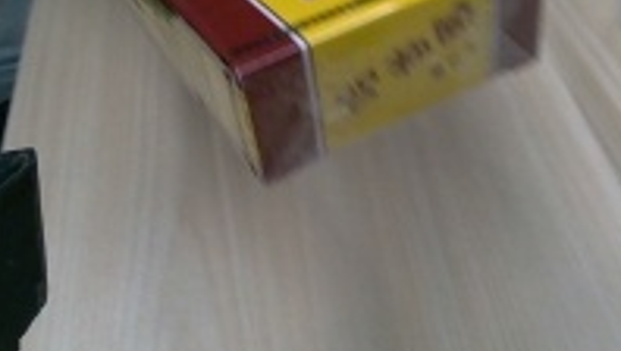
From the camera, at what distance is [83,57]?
0.930 ft

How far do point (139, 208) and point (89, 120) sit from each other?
0.050 metres

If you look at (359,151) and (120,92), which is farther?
(120,92)

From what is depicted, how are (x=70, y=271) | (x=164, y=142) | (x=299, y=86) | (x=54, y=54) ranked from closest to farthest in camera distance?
1. (x=299, y=86)
2. (x=70, y=271)
3. (x=164, y=142)
4. (x=54, y=54)

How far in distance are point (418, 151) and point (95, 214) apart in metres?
0.112

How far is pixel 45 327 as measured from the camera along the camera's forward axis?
21.1cm

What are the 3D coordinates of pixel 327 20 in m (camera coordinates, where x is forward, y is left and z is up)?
(0.108, -0.003, 0.025)

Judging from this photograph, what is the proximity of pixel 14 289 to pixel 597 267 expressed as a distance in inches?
6.54

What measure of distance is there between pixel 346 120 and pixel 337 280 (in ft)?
0.328

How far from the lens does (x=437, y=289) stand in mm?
201

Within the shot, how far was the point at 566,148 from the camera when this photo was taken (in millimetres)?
224

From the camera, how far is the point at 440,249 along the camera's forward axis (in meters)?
0.209

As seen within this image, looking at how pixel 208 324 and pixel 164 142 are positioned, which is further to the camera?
pixel 164 142

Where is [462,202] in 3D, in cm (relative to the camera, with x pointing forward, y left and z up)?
(21.7, -4.8, -0.8)

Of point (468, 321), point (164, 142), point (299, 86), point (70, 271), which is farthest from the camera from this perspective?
point (164, 142)

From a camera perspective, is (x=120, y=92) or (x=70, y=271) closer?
(x=70, y=271)

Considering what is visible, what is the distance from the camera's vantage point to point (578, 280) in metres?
0.197

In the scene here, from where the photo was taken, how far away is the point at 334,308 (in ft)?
0.664

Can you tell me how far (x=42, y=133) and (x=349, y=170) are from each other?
0.121 metres

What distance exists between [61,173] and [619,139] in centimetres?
19.3

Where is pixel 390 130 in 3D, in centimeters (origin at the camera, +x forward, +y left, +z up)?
(23.8, -2.8, 1.6)

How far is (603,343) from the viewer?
18.6cm

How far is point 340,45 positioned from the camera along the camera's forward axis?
107 millimetres
